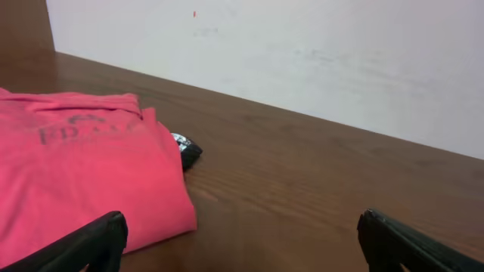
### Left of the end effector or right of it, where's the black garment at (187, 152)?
Going by the photo, left.

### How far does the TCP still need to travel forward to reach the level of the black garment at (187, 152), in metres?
0.228 metres or so.

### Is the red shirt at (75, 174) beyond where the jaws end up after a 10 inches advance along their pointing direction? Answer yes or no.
No

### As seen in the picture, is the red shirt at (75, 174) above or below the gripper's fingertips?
The red shirt at (75, 174) appears above the gripper's fingertips in the picture.

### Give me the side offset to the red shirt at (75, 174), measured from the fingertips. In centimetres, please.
For the red shirt at (75, 174): 16.2 centimetres to the left.

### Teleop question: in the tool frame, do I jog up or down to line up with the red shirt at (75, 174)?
To aim directly at the red shirt at (75, 174), the end effector must shift, in its own frame, down.

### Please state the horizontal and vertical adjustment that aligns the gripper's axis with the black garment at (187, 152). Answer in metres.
The in-plane displacement from the gripper axis to the black garment at (187, 152) amounts to 0.079 metres to the left and 0.099 metres down.

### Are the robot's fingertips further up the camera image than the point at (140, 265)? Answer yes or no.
Yes.

